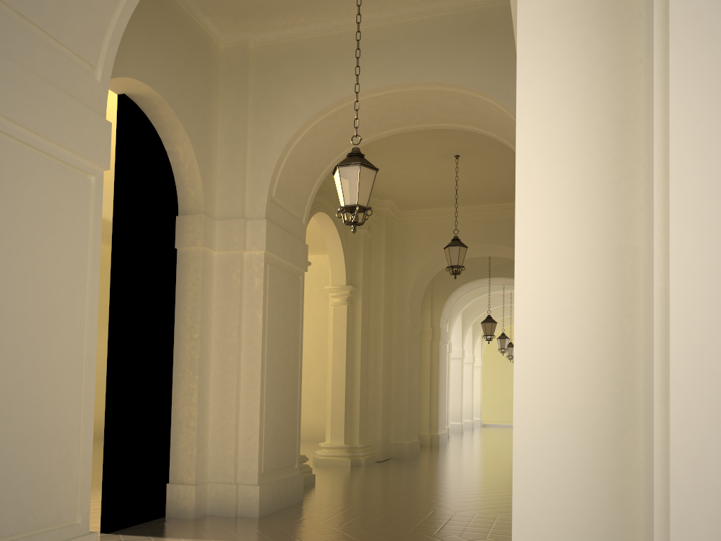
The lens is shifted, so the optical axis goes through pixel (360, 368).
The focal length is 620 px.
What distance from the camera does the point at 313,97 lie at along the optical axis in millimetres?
8239

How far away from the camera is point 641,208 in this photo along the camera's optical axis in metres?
2.75

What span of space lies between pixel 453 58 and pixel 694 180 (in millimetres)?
6207

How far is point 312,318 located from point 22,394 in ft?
58.1

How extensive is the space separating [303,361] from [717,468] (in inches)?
796

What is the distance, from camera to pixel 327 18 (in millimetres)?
8103

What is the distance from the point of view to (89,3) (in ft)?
16.5

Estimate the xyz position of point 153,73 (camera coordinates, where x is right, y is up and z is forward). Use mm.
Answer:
(-2403, 3433, 7170)

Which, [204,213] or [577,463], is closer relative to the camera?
[577,463]

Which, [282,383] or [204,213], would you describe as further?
[282,383]

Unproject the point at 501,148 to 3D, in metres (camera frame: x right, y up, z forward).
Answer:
(2.79, 4.36, 12.20)

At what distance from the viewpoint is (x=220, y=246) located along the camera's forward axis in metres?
8.41

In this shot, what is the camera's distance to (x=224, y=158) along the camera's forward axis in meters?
8.49

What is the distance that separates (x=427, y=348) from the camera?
20725mm

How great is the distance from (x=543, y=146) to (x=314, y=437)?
19.5m

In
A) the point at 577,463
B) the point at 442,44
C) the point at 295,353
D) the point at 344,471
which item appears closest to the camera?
the point at 577,463

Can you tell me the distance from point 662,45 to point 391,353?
14.0 meters

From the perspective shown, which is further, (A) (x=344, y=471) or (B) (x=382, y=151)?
(A) (x=344, y=471)

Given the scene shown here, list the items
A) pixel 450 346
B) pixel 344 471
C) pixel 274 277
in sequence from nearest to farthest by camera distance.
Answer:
1. pixel 274 277
2. pixel 344 471
3. pixel 450 346

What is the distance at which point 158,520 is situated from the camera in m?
7.83

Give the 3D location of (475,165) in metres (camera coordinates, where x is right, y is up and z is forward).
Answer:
(2.45, 4.33, 13.11)

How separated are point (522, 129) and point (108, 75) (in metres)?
4.13

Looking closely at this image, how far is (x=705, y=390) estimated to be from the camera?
2.29 m
